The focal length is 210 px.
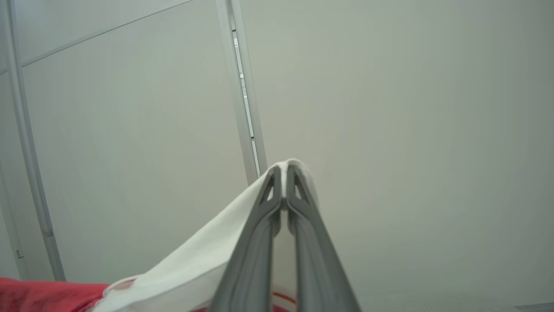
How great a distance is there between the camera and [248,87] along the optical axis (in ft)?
2.107

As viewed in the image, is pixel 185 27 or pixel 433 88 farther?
pixel 185 27

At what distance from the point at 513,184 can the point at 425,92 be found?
0.332m

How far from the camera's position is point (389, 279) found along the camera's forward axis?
2.021 feet

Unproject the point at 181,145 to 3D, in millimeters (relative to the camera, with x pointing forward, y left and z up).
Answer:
(686, 307, 34)

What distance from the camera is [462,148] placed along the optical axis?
0.549 metres

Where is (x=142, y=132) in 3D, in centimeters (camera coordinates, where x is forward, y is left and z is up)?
(70.4, 44.9, 7.9)

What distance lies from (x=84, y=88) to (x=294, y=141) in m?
0.765

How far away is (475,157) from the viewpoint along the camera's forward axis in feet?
1.787

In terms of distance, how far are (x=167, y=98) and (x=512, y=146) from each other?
0.988 meters

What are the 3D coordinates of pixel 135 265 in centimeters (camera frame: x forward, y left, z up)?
(77.0, 52.2, -40.5)

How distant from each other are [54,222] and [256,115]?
0.939 m

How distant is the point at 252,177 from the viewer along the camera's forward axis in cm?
65.5

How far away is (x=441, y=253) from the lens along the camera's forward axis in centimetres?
58.4

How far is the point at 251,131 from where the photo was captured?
65.0 centimetres

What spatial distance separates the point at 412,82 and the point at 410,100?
48mm

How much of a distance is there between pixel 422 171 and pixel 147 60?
89.8cm

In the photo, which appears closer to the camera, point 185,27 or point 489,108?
point 489,108

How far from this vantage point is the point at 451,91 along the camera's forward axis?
1.784 feet

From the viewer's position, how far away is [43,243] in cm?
82.7
